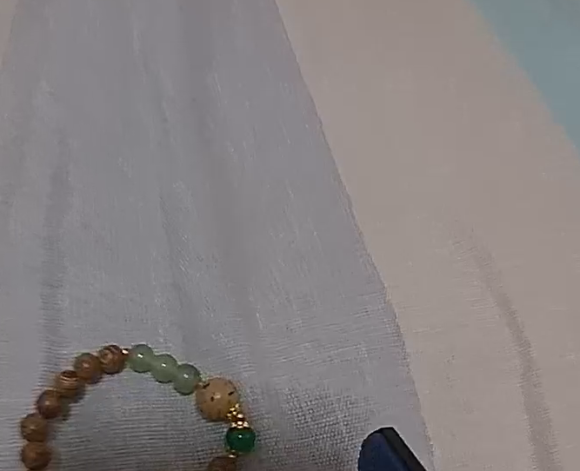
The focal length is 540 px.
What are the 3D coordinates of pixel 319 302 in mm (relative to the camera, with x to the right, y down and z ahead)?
(10, 21, 171)

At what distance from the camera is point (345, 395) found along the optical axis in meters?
0.156

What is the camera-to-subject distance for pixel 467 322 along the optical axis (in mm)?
180

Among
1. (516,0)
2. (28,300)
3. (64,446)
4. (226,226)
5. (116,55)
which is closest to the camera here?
(64,446)

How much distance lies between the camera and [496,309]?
18.6 centimetres

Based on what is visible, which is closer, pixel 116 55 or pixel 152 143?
pixel 152 143

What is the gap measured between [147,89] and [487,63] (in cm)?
18.6

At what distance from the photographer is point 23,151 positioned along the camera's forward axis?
18.2 cm

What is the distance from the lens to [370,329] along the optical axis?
0.559 feet

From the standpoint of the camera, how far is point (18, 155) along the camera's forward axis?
18.0 centimetres

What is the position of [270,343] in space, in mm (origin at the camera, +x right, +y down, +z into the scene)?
(-6, 32, 160)

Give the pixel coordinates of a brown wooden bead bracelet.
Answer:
(136, 439)

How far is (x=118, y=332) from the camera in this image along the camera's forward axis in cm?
15.1

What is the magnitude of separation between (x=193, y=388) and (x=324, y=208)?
8.1 cm

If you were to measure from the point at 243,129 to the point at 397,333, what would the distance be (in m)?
0.096

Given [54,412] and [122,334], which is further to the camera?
[122,334]

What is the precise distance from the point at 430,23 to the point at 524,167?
10.5 centimetres

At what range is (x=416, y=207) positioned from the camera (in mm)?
203
